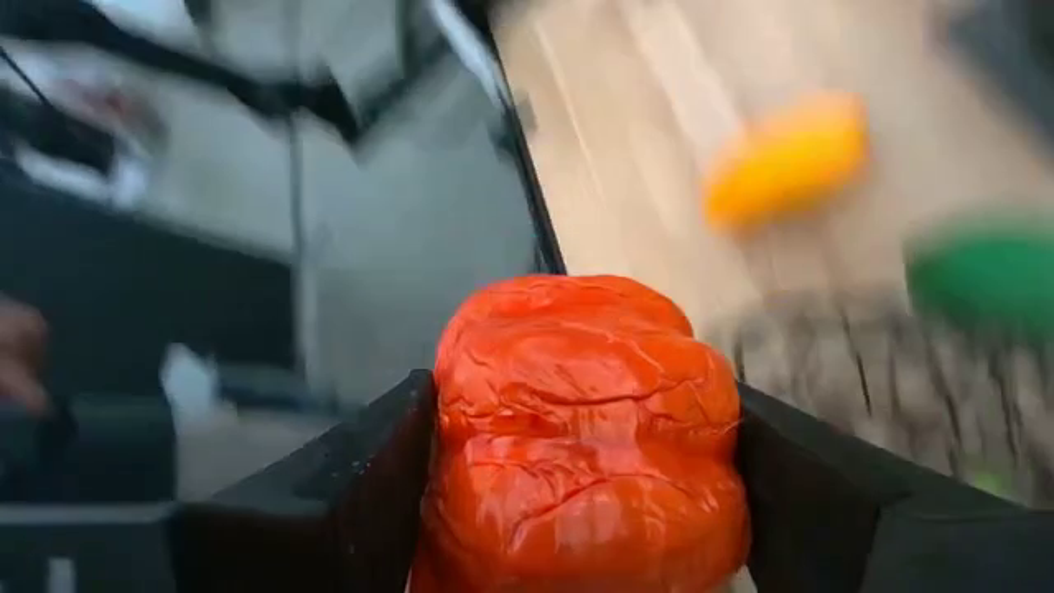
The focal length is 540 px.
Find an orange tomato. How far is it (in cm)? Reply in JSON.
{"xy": [587, 437], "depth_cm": 8.1}
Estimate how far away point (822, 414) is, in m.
0.355
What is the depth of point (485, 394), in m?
0.088
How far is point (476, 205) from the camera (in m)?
1.786
